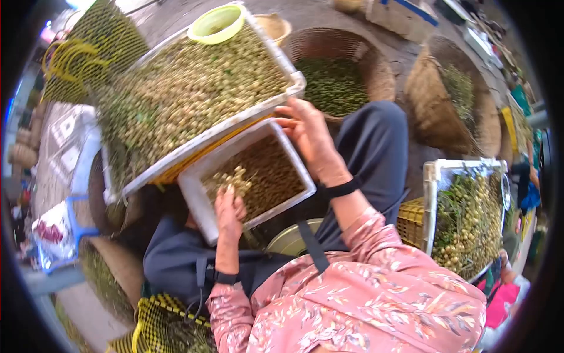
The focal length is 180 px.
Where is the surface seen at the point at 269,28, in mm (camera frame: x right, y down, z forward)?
(-49, -784, 738)

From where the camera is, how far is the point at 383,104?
0.313 meters

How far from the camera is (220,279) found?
32.4 cm

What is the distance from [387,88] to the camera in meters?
0.661

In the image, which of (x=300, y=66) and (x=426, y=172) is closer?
(x=426, y=172)

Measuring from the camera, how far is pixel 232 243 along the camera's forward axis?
369 mm

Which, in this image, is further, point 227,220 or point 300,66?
point 300,66

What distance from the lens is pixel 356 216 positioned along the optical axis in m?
0.318

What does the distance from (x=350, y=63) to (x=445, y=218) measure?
85.7 cm

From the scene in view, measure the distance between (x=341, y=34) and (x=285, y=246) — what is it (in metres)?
1.001

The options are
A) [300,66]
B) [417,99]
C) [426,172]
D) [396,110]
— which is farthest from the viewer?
[300,66]

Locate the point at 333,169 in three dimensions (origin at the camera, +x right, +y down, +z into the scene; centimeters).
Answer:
(10.1, -0.8, 31.9)

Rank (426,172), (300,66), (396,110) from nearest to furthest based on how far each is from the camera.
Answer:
(396,110)
(426,172)
(300,66)

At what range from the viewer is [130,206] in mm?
614

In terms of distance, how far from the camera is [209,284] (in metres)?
0.316

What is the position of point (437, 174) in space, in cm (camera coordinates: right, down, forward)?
(47.4, 0.1, 38.1)

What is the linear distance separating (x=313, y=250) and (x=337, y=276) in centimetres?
11.7

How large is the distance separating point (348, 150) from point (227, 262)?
0.365m

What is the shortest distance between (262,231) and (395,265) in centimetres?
66.4

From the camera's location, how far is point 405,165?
330 millimetres

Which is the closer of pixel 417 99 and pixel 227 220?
pixel 227 220

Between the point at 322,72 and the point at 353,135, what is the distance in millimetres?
593

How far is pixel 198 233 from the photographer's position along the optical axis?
577mm
